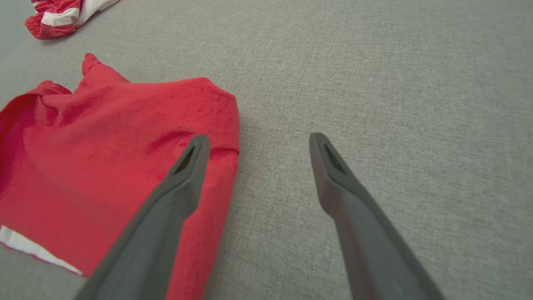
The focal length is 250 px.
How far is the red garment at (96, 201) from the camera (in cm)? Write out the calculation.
Actual span: about 12.7 cm
Opposite edges: (75, 266), (137, 83)
Span in the image = sqrt((137 - 75)^2 + (266 - 83)^2) = 193 px
Depth = focal length * actual span / span in the image = 250 * 12.7 / 193 = 16.5 cm
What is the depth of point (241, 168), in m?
0.18
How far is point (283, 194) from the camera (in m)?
0.17
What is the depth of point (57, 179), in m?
0.17
